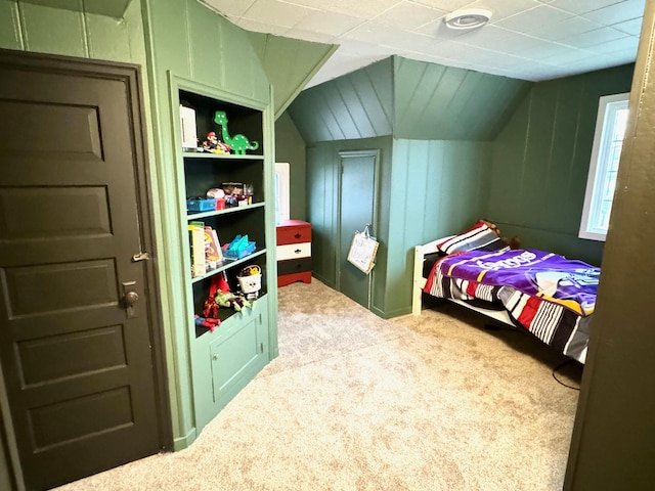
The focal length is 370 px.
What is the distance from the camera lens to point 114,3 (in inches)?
52.6

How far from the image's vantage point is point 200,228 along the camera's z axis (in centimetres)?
190

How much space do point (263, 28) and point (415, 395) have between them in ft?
7.57

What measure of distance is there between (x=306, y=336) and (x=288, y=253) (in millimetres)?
1303

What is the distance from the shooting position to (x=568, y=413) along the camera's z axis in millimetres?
2076

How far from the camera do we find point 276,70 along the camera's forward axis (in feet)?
7.47

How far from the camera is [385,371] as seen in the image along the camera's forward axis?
2.50m

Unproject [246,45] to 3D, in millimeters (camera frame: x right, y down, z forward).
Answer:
(-454, -1117, 2049)

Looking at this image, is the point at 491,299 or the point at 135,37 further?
the point at 491,299

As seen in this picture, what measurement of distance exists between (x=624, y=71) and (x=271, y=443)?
3516 mm

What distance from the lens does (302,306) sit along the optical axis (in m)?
3.61

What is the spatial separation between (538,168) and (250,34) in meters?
2.77

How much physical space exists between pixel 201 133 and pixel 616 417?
224cm

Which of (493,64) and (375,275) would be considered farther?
(375,275)

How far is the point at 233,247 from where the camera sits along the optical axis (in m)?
2.28

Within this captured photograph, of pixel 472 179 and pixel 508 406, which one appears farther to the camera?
pixel 472 179

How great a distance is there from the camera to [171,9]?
1557mm

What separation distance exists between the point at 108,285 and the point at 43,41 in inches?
37.3

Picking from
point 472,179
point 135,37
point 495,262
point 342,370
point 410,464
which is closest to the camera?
point 135,37

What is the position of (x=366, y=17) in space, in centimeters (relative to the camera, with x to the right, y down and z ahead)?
(20, -116, 188)

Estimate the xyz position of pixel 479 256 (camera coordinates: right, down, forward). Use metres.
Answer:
(1.33, 0.09, 3.21)

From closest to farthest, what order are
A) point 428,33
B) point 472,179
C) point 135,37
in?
point 135,37 → point 428,33 → point 472,179

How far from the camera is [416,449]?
72.1 inches
